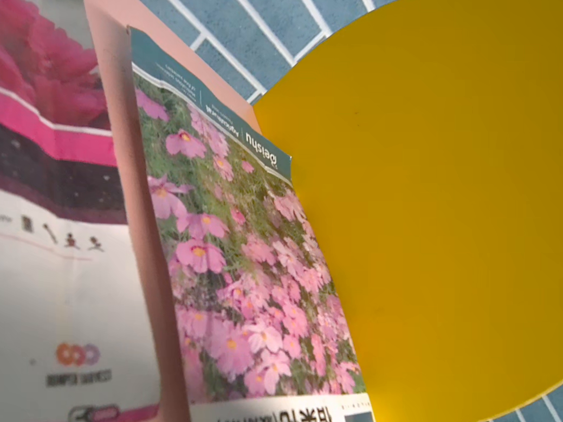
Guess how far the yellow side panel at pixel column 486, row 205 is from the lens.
6.4 inches

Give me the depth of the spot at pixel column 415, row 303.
6.4 inches

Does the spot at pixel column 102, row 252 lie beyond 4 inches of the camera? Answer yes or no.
No

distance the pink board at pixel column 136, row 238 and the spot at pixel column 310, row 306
3.0 inches

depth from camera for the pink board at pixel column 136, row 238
3.6 inches

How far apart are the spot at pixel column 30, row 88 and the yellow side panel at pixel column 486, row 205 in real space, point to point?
6.5 inches

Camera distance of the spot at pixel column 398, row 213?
7.1 inches

